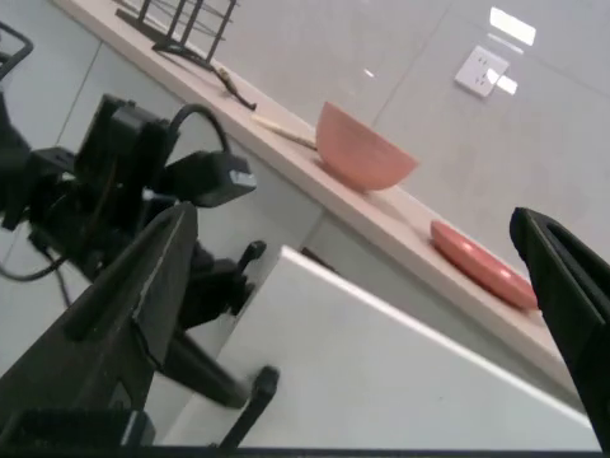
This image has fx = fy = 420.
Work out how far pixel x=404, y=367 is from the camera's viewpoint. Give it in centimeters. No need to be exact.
29 cm.
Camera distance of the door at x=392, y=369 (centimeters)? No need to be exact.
30 cm.
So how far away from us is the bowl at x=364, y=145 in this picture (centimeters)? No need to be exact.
49 cm.
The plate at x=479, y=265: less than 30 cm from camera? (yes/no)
No.
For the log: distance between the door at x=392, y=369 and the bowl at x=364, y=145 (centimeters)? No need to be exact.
28 cm.
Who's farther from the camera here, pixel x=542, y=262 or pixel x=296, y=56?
Pixel x=296, y=56.
